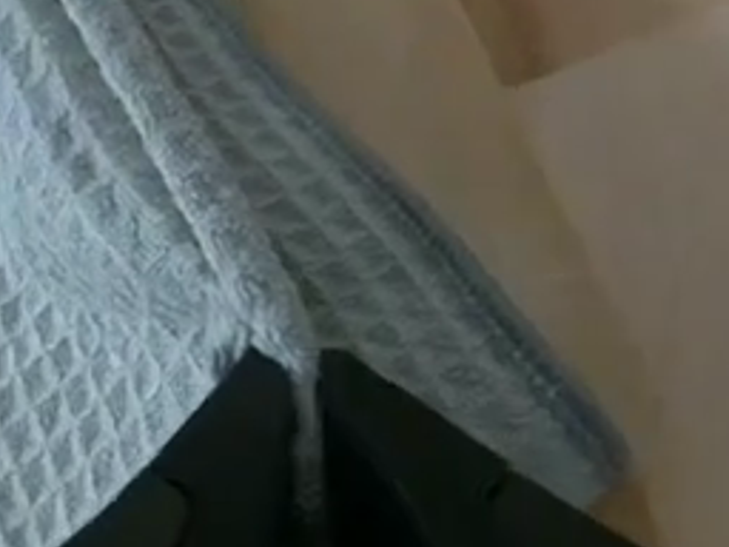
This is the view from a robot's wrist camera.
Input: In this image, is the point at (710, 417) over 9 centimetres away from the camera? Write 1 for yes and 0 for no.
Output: 1
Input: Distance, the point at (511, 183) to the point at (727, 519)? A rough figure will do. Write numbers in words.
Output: six centimetres
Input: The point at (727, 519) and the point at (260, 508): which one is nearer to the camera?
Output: the point at (260, 508)
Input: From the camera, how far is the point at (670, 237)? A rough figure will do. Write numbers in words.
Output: seventeen centimetres
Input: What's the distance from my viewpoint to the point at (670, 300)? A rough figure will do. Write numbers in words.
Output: seventeen centimetres
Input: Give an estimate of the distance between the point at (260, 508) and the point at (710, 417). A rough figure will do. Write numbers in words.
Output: eleven centimetres
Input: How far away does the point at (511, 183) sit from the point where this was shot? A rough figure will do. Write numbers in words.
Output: seventeen centimetres
